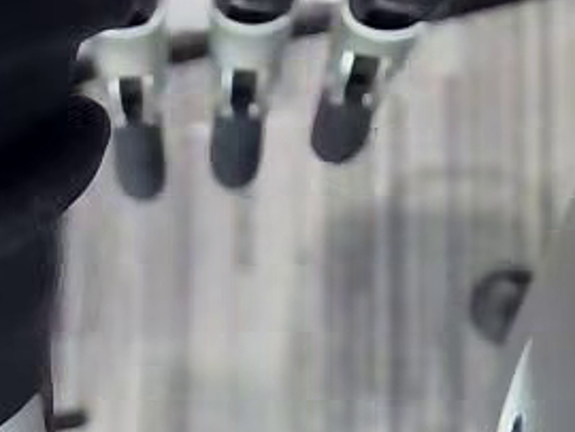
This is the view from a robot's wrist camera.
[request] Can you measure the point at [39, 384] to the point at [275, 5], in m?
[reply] 0.063 meters
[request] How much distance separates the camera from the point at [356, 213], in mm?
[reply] 648 millimeters
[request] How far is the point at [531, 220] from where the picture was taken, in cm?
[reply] 59.4 centimeters
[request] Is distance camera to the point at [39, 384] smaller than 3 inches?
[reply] yes
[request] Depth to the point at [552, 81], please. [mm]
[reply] 607 millimeters
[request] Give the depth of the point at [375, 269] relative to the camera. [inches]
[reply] 24.9 inches
